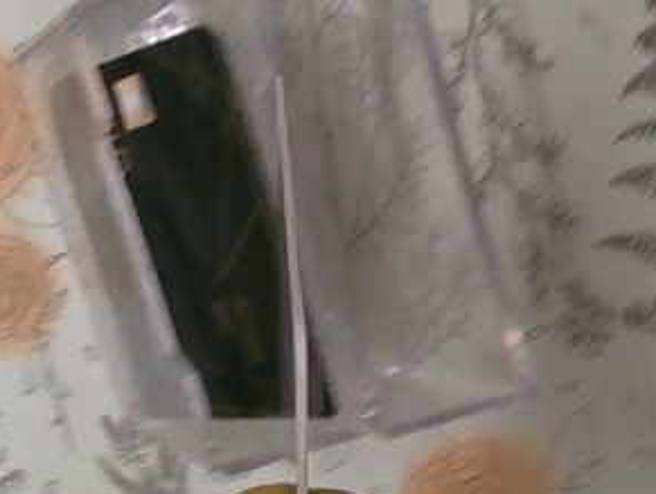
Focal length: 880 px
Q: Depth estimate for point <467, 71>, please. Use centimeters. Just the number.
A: 23.9
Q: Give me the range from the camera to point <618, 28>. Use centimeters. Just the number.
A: 24.9
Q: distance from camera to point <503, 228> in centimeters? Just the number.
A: 24.6
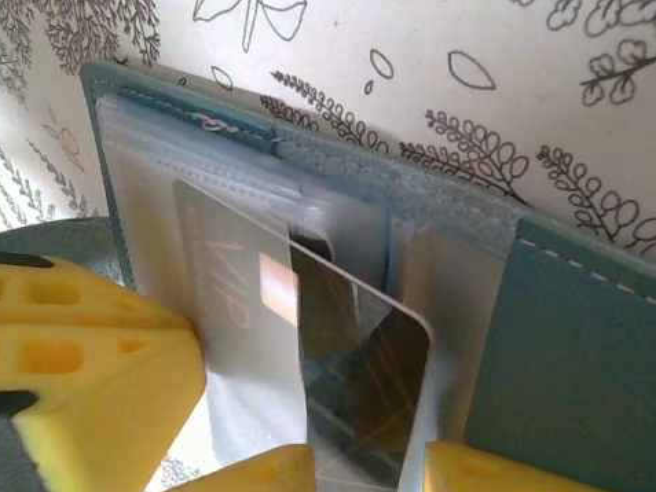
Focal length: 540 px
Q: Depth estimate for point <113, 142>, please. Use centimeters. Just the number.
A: 11.8
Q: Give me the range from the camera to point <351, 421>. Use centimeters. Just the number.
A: 9.4
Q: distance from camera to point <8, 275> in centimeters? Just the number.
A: 11.4
